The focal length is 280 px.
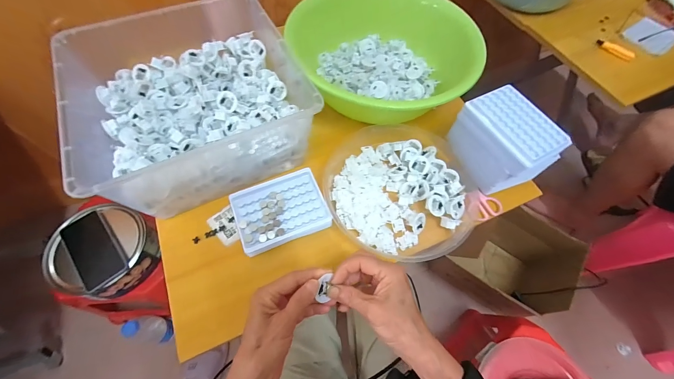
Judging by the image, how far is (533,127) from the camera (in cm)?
40.4

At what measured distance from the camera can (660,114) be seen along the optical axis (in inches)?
24.30

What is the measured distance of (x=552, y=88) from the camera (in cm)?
107.8

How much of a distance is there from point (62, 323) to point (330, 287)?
37.94 inches

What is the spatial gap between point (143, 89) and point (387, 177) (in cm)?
42.0

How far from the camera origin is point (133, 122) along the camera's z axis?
0.42 m

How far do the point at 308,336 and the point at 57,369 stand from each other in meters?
0.84

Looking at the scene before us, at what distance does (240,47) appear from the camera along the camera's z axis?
0.50 meters

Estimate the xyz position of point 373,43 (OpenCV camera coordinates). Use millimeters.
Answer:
(75, -302, 588)

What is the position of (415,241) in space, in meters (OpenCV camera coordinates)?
(0.118, 0.079, 0.427)

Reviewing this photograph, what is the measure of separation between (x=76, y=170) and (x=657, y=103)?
1.94 meters

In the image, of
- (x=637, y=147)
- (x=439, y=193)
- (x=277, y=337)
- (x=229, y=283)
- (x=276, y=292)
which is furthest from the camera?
(x=637, y=147)

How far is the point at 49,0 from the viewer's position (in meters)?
0.82

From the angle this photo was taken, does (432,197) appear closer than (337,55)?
Yes

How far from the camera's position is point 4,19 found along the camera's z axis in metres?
0.72

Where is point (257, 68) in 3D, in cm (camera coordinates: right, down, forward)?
(-13.6, -20.8, 48.6)

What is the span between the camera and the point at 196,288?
388 millimetres

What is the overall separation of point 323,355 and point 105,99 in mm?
512

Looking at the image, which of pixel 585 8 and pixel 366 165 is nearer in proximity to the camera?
pixel 366 165

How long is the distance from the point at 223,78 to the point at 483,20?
109.7 cm

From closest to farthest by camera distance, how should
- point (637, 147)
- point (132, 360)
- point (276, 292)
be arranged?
point (276, 292) → point (637, 147) → point (132, 360)

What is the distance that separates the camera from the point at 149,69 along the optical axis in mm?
468

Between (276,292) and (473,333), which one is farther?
(473,333)
